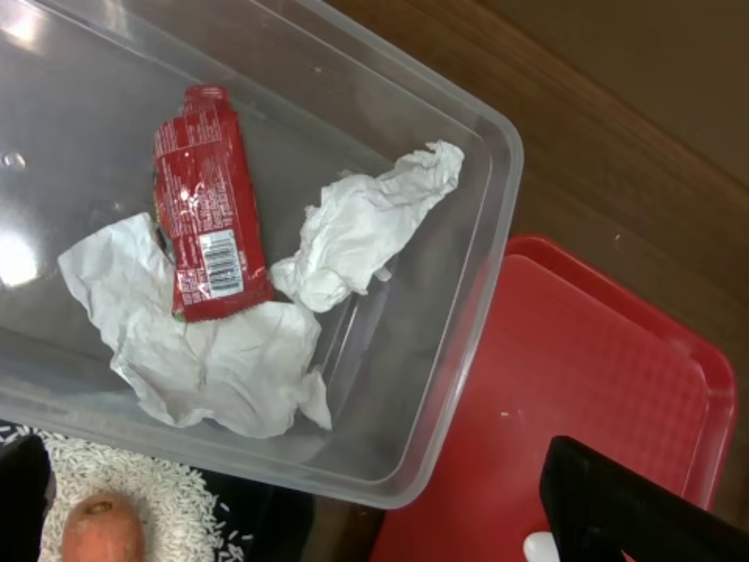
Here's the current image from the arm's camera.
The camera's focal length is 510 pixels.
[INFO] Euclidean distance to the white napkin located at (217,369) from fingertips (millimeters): 171
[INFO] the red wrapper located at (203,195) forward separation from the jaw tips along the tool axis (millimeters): 172
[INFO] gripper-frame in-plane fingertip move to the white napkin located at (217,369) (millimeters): 42 to the left, 82 down
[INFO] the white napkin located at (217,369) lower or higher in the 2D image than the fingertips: higher
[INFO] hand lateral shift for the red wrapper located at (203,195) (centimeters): 4.7 to the left
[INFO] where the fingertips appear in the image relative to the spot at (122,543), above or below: above
